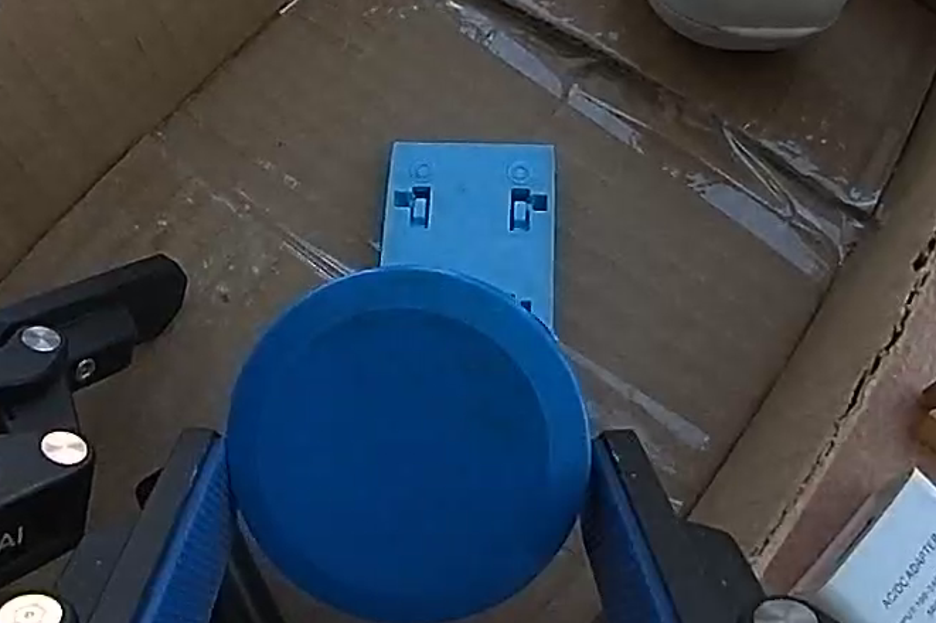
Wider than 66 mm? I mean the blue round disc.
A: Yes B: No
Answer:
B
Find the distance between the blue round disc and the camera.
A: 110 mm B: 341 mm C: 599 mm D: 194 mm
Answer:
A
